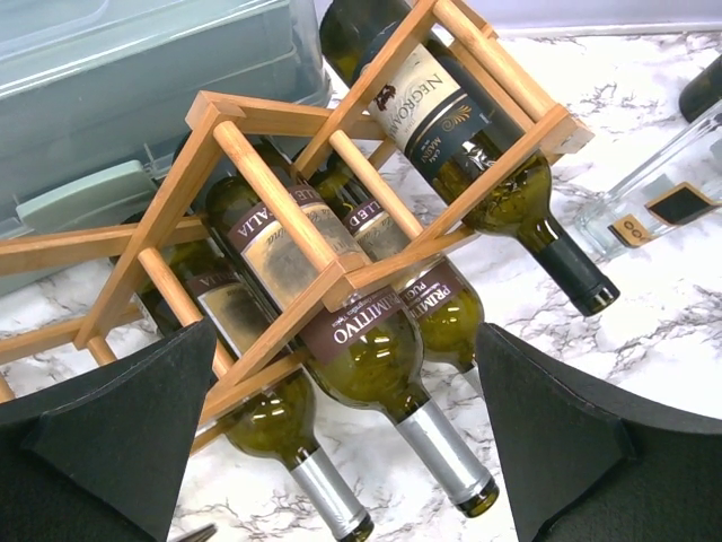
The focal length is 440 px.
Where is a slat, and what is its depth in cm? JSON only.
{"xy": [199, 157], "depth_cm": 23.3}
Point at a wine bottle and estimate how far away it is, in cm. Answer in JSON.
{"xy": [272, 426], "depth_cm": 30.7}
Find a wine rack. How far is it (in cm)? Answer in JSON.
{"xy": [221, 119], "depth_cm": 22.0}
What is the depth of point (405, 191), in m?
0.48
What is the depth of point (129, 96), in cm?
29.8
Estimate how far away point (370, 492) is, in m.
0.40
